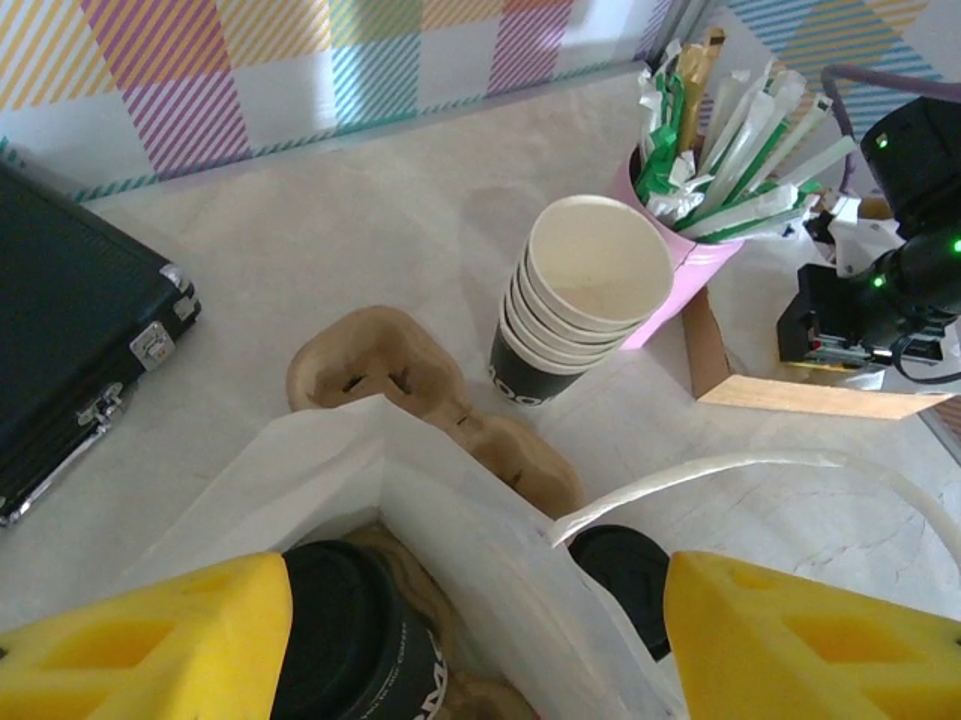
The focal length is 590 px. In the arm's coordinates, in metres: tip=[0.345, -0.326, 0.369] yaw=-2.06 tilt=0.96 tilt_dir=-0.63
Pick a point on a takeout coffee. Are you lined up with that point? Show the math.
Takeout coffee: at (346, 614)
Spot straight below the gripper: (392, 642)
Offset right in the picture ~ -0.021 m
Offset up in the picture ~ 0.012 m
Picture right, in the arm's axes = (cos(yaw), sin(yaw)) = (cos(-2.06), sin(-2.06)) = (-0.470, -0.883)
Picture up, in the arm's axes = (-sin(yaw), cos(yaw)) = (0.883, -0.470)
Move = offset right * picture right + offset up * picture up = -0.021 * (-0.470, -0.883) + 0.012 * (0.883, -0.470) = (0.020, 0.013) m
Goal = tip + move = (0.345, -0.326) + (0.020, 0.013) = (0.365, -0.313) m
Distance to move = sqrt(0.020**2 + 0.013**2) = 0.024 m
Lined up (within 0.02 m)? 0.024 >= 0.02, so no
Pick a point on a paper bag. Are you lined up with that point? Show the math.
Paper bag: at (452, 497)
Spot straight below the gripper: (392, 642)
Offset right in the picture ~ 0.017 m
Offset up in the picture ~ 0.050 m
Picture right, in the arm's axes = (cos(yaw), sin(yaw)) = (cos(-2.06), sin(-2.06)) = (-0.470, -0.883)
Picture up, in the arm's axes = (-sin(yaw), cos(yaw)) = (0.883, -0.470)
Move = offset right * picture right + offset up * picture up = 0.017 * (-0.470, -0.883) + 0.050 * (0.883, -0.470) = (0.036, -0.039) m
Goal = tip + move = (0.345, -0.326) + (0.036, -0.039) = (0.381, -0.365) m
Distance to move = sqrt(0.036**2 + (-0.039)**2) = 0.053 m
Lined up (within 0.02 m)? 0.053 >= 0.02, so no
